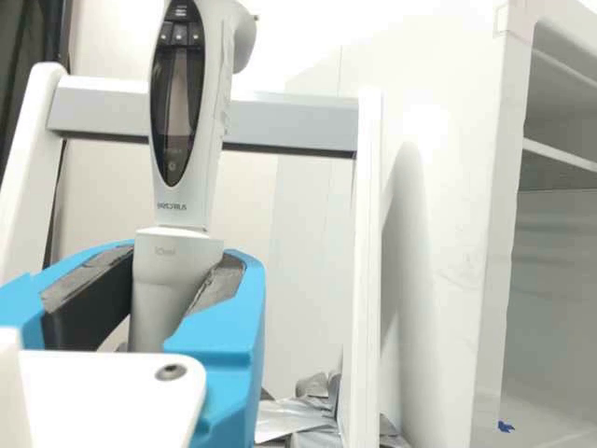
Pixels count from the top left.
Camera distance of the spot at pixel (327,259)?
44.4 cm
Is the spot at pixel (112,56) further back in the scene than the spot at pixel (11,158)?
yes
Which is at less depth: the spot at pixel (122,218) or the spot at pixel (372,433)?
the spot at pixel (372,433)
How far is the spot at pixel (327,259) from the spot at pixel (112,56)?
94.6 cm
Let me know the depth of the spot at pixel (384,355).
36.9 cm
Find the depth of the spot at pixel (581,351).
49.4 cm
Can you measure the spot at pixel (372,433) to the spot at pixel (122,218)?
101.2 cm
